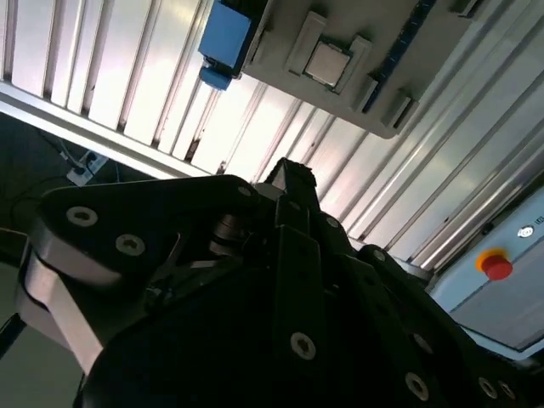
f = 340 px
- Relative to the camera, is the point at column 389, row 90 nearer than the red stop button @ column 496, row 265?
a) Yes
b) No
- a
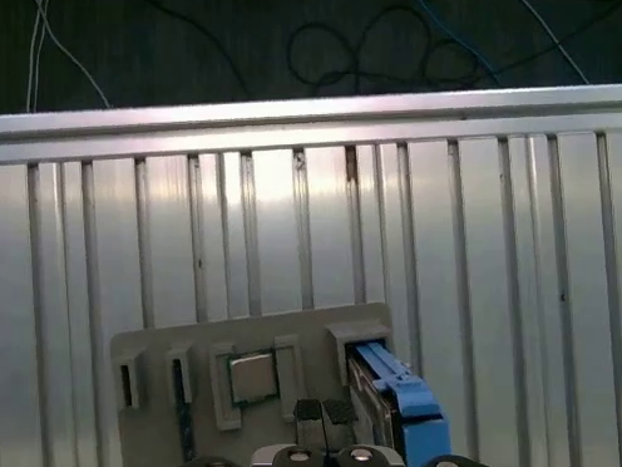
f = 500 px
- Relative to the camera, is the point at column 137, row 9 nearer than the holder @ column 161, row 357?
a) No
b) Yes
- a
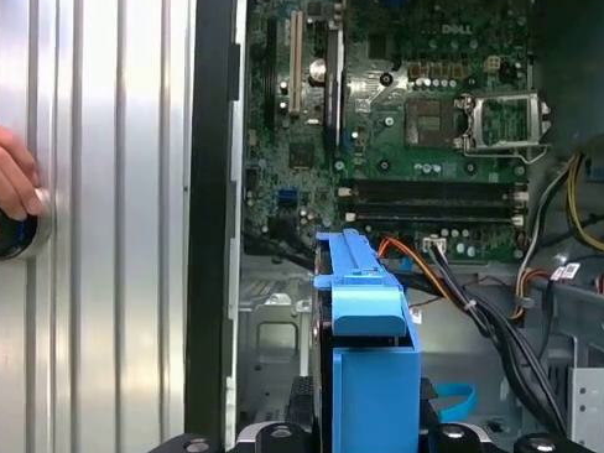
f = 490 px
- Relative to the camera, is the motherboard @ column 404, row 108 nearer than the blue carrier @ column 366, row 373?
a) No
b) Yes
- a
